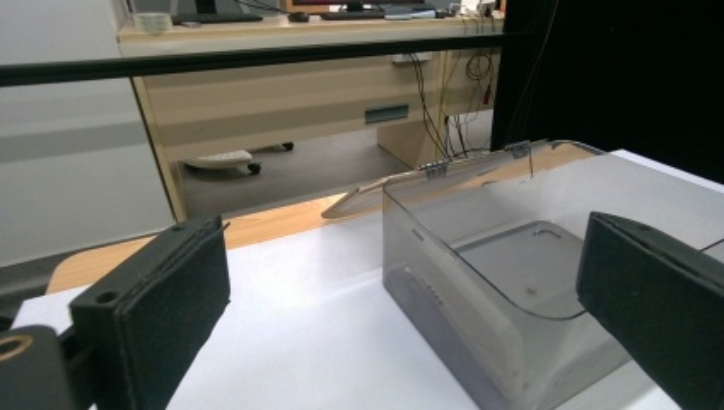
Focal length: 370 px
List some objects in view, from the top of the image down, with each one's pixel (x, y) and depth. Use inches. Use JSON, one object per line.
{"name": "black keyboard", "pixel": [178, 19], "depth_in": 49.8}
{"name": "clear tape roll", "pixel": [152, 23], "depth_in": 42.7}
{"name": "wooden desk", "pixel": [204, 113], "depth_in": 50.3}
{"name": "office chair base", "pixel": [231, 159], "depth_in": 72.8}
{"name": "clear plastic container", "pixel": [482, 255], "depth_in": 14.8}
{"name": "wooden desk", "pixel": [289, 328], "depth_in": 11.6}

